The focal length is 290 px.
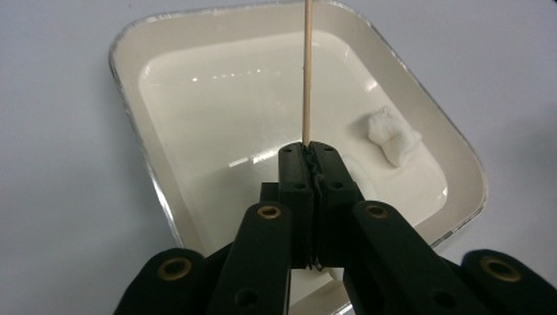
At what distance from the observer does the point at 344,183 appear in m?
0.080

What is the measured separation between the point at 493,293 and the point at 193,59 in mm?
152

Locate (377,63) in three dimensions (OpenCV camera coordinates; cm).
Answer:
(6.2, -5.9, 17.8)

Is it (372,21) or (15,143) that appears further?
(372,21)

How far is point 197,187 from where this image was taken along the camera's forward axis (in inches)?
4.79

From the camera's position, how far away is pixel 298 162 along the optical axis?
9.2 centimetres

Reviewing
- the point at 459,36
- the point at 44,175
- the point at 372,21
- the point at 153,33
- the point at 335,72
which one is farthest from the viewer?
the point at 459,36

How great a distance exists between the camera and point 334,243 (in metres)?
0.079

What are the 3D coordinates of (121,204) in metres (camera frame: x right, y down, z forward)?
(-0.062, 0.018, 0.112)

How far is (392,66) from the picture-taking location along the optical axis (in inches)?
6.77

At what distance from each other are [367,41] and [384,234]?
15.2 cm

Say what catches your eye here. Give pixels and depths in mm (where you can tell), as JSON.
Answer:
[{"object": "thin wooden skewer", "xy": [305, 72]}, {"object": "white tray", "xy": [141, 131], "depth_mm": 111}]

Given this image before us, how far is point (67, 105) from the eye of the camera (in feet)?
0.411

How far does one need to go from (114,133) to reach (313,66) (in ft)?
0.375

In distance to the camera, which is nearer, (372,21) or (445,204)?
(445,204)

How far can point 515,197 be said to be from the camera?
16.8cm

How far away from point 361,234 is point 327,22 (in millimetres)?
160

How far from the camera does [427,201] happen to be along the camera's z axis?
148mm
